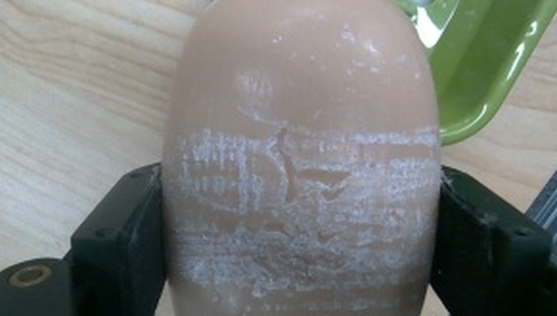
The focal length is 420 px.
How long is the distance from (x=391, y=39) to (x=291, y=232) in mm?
37

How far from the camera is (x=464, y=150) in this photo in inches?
6.72

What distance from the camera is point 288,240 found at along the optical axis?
7.3cm

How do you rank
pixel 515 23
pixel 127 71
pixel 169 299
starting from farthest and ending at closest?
pixel 169 299, pixel 127 71, pixel 515 23

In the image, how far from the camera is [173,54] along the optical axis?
0.151 meters

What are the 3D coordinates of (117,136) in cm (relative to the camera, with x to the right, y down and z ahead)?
(-6.1, -0.8, 15.6)

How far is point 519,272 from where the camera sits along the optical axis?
0.224ft

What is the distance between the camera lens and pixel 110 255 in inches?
2.52

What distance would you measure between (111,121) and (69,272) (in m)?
0.101

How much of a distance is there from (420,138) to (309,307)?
0.120ft

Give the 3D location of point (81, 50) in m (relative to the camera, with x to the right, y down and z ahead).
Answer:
(-0.070, -0.038, 0.148)

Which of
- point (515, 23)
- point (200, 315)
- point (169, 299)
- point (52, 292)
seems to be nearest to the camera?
point (52, 292)

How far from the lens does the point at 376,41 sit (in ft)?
0.233

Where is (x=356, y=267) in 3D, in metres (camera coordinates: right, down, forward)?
(0.014, 0.020, 0.075)

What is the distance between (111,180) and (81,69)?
0.042 metres

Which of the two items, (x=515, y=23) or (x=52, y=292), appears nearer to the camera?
(x=52, y=292)

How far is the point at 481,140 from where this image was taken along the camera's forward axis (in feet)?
0.560

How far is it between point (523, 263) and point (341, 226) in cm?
3.0

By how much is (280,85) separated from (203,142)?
1.6 cm

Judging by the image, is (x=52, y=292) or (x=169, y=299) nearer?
(x=52, y=292)

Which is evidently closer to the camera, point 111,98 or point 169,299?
point 111,98

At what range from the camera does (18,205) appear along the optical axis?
160 mm

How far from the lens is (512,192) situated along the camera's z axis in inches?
7.00
